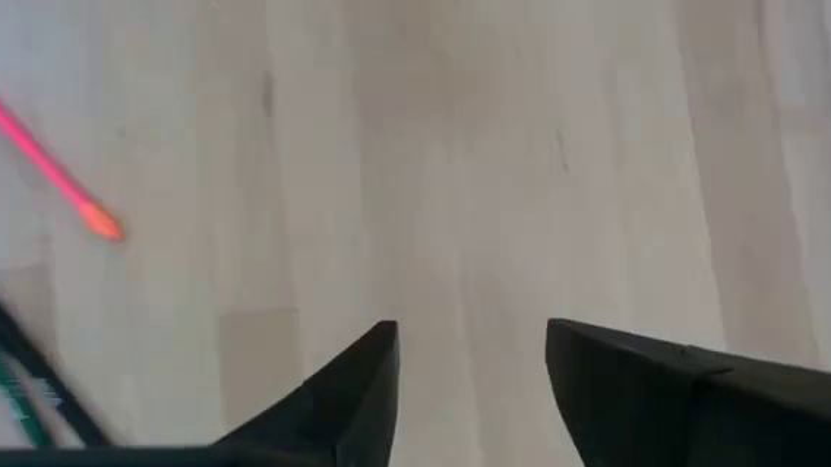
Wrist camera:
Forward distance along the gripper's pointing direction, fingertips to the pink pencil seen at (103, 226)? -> 6.3 in
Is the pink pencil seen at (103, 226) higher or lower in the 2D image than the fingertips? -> Higher
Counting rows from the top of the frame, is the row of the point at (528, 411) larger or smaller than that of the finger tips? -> Larger
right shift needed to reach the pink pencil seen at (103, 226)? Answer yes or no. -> No
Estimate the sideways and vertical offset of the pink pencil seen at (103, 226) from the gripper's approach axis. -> Left by 7.8 in and down by 0.8 in
